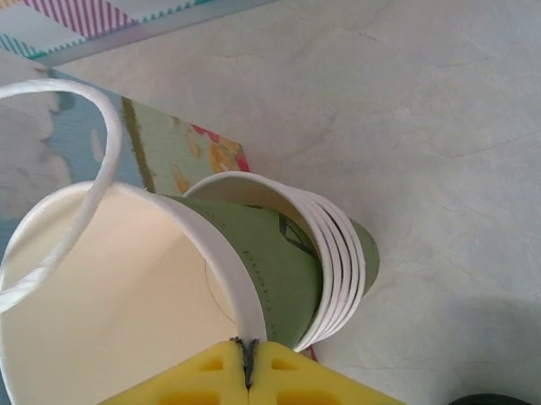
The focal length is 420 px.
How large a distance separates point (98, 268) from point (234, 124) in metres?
0.27

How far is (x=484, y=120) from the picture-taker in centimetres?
30.4

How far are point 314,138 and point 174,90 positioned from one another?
168mm

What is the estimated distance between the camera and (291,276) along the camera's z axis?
0.428 ft

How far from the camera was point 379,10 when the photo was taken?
1.130ft

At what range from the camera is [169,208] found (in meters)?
0.10

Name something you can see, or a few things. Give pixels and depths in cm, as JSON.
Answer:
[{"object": "green cup", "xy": [119, 293], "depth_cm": 15.2}]

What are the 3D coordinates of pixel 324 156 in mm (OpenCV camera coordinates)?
(45, -38, 352)

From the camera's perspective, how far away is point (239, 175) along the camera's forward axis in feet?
0.60

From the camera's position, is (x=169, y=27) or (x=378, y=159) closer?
(x=378, y=159)

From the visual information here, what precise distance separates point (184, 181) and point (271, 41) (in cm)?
18.0

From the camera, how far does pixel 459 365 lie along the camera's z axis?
0.30 metres

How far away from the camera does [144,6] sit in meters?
0.45

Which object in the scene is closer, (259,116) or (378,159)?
(378,159)

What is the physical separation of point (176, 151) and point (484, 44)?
9.16 inches

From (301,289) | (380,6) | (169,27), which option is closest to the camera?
(301,289)

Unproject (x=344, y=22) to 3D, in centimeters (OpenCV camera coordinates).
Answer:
(6.2, -15.2, 35.6)

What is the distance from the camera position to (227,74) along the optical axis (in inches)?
15.86
